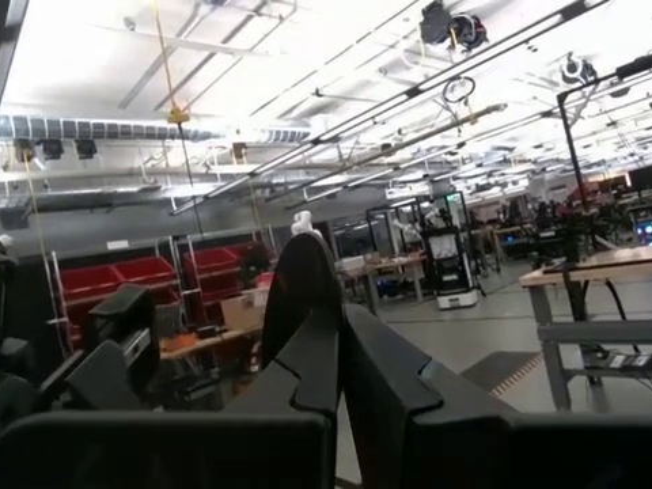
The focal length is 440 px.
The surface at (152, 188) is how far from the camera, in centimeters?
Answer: 475.9 cm or so.
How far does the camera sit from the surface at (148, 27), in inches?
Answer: The depth is 117.9 in.
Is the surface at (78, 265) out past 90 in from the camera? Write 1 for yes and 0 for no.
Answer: 1
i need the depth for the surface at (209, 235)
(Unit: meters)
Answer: Close to 5.100 m.
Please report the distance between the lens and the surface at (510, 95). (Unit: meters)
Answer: Close to 5.150 m.
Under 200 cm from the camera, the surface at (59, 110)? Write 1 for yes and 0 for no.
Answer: 0
